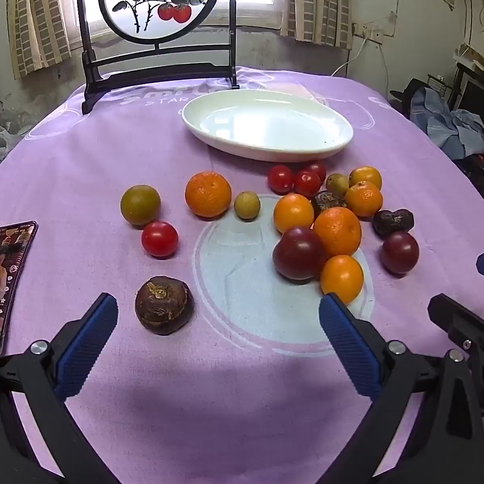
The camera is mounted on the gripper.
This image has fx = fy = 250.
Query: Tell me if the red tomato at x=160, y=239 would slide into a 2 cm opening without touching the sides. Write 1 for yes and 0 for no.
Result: 0
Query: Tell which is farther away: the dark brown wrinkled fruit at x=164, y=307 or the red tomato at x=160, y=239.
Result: the red tomato
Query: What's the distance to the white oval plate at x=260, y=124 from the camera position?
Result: 36.1 cm
